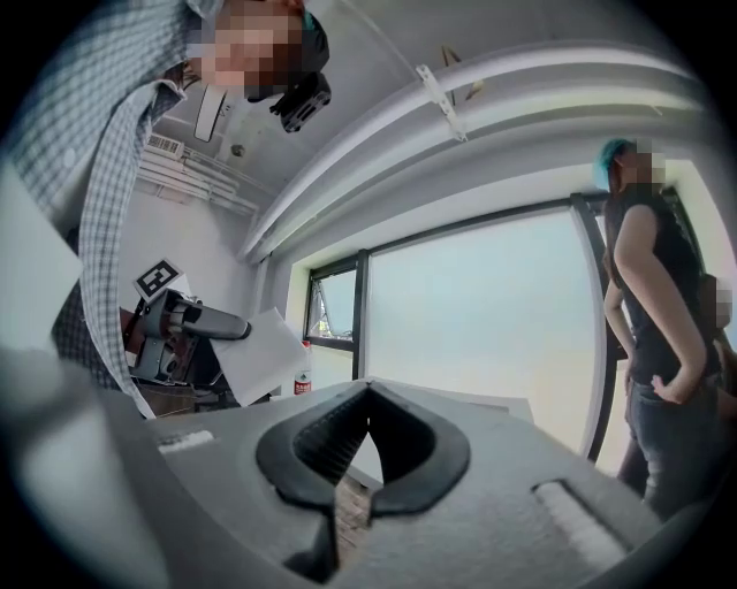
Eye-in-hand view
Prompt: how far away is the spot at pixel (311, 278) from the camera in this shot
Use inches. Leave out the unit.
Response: 85.4

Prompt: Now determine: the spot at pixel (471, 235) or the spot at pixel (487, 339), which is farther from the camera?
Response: spot at pixel (471, 235)

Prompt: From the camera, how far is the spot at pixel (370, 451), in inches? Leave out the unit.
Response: 13.0

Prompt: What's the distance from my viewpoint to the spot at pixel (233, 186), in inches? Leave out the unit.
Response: 78.1

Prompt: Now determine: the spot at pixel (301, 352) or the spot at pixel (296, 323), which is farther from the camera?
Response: spot at pixel (296, 323)

